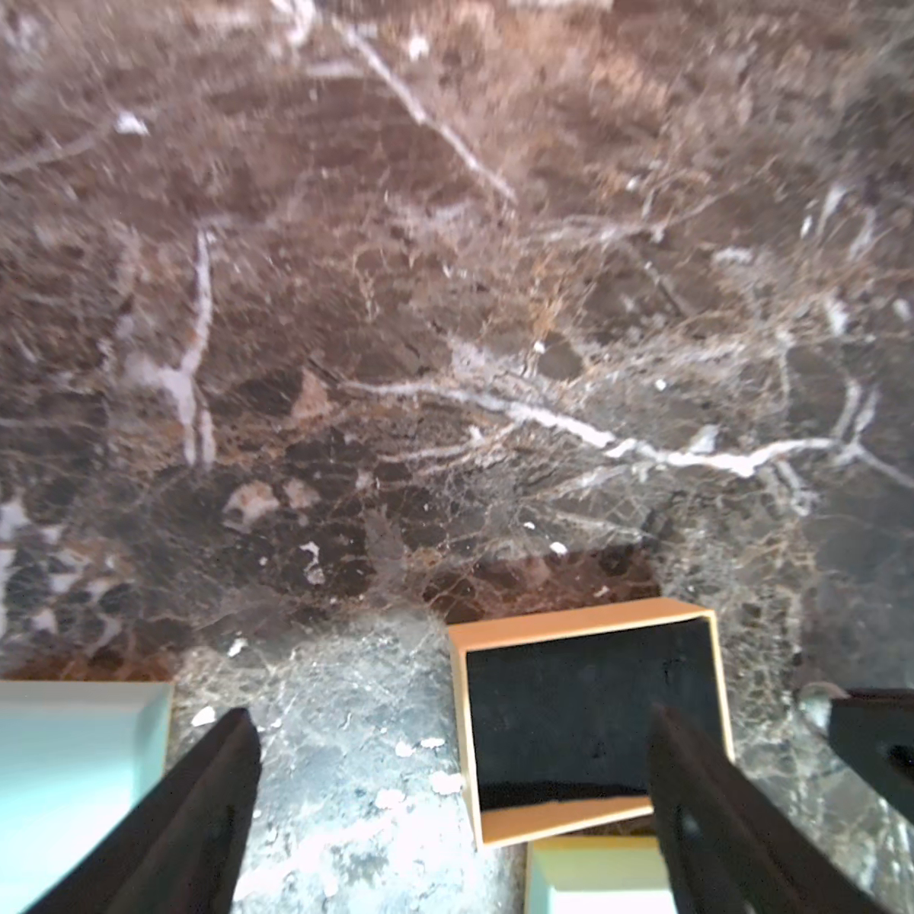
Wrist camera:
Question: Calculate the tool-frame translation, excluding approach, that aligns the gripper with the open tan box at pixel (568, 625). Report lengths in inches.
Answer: Shift 1.4 in right and 1.0 in down.

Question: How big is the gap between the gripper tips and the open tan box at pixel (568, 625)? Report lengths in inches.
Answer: Something like 2.7 in.

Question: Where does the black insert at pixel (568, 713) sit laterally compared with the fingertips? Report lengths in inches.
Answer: It's 1.4 in right.

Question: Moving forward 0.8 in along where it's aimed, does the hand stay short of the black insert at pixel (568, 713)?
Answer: yes

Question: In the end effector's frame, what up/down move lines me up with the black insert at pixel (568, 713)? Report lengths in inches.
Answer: You'd move 1.8 in down.

